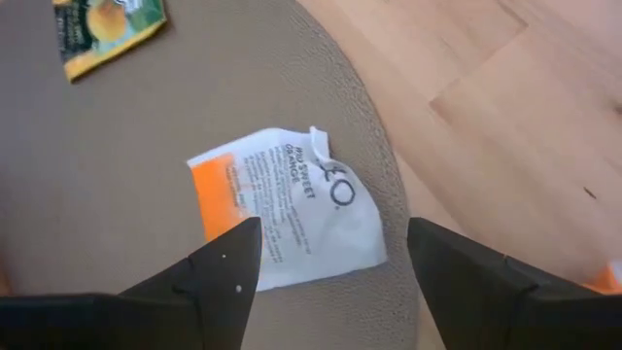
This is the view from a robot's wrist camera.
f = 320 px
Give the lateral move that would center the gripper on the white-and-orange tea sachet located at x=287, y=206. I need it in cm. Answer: left 1.9
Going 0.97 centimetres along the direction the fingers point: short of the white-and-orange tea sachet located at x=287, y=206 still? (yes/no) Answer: yes
